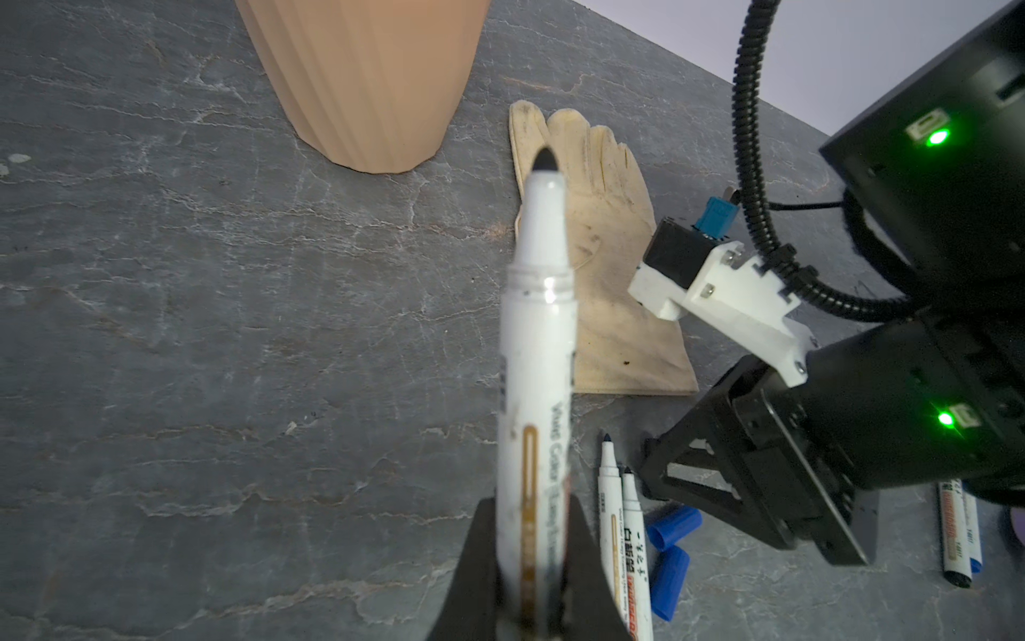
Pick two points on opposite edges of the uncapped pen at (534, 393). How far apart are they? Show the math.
Real span ≈ 1.1 cm
Opposite edges: (502, 393), (571, 395)
Span in pixels = √((571 − 502)² + (395 − 393)²) = 69 px
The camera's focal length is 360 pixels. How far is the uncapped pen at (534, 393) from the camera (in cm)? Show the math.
Depth = focal length × real span ÷ span in pixels = 360 × 1.1 ÷ 69 = 5.7 cm
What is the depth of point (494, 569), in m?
0.064
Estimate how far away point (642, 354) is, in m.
0.265
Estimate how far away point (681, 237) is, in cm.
17.8
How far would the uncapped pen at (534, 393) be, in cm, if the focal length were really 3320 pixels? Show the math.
Depth = focal length × real span ÷ span in pixels = 3320 × 1.1 ÷ 69 = 52.9 cm
